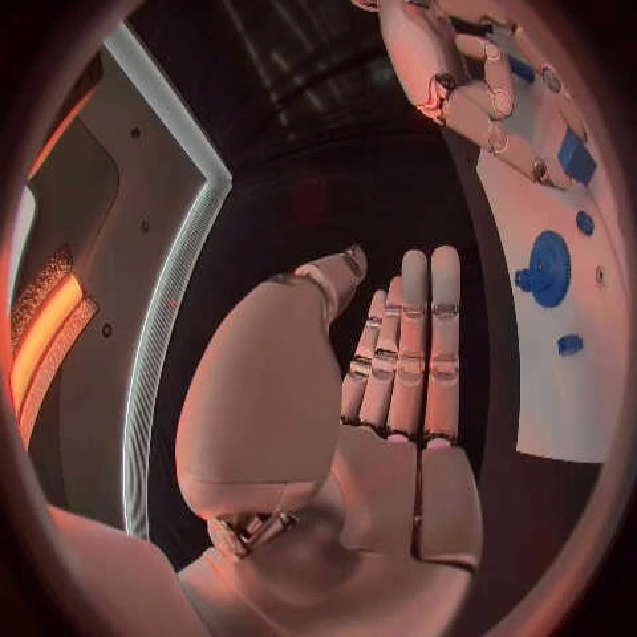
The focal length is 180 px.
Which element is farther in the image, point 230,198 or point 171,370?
point 230,198

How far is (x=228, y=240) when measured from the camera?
3.327ft

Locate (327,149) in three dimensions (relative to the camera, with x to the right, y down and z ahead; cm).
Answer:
(4.1, -91.7, 100.3)

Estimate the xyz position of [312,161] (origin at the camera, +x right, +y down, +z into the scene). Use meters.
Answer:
(-0.056, -0.831, 1.005)

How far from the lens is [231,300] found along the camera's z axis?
82.2 cm

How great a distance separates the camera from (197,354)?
79.5cm

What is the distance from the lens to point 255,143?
112.7 centimetres

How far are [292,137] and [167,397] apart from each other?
1.637 m

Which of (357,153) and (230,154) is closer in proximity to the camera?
(357,153)

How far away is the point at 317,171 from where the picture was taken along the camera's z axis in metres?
0.938

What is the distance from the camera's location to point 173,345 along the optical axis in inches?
35.43

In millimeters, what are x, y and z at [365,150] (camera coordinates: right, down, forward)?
(267, -808, 874)

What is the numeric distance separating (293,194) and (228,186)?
2.695 feet

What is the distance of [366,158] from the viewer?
84.3 centimetres

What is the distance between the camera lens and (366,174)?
79.6 cm

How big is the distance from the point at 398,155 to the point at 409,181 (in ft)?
0.716

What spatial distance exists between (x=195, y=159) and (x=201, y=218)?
0.388m

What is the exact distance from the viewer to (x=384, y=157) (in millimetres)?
805

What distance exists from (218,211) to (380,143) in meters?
1.266

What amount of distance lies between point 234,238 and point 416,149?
1.165 meters
